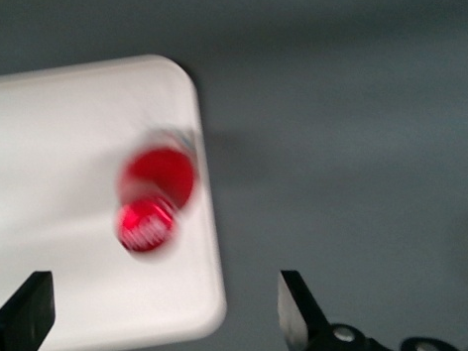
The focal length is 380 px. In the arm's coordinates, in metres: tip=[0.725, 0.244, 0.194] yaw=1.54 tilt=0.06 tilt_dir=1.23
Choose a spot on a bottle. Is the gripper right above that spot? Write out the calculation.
Bottle: at (152, 200)
Spot straight below the gripper: (163, 211)
Gap right in the image ~ -0.007 m
Gap up in the image ~ 0.006 m
Image right, in the arm's axes = (cos(yaw), sin(yaw)) = (cos(1.54), sin(1.54)) = (0.031, 1.000)
Image up, in the arm's axes = (-sin(yaw), cos(yaw)) = (-1.000, 0.031)
Move = gap right * image right + gap up * image up = -0.007 * (0.031, 1.000) + 0.006 * (-1.000, 0.031) = (-0.006, -0.007) m
Goal = tip + move = (0.725, 0.244) + (-0.006, -0.007) = (0.719, 0.237) m
Length of the move = sqrt((-0.006)**2 + (-0.007)**2) = 0.009 m
Lined up (within 0.02 m)? 0.009 < 0.02, so yes
